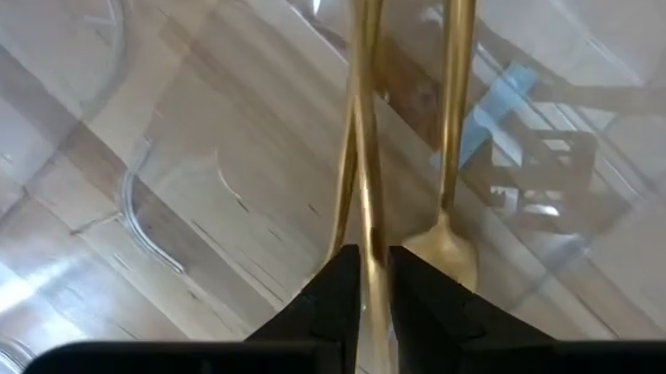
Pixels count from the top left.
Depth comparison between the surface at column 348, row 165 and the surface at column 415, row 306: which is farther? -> The surface at column 348, row 165.
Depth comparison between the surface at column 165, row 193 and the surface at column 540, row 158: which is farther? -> The surface at column 165, row 193.
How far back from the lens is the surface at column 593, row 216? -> 12.2 cm.
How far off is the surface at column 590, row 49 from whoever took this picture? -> 11.0 cm.
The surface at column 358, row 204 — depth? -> 13.6 cm.
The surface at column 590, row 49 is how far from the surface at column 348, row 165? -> 8.1 cm.
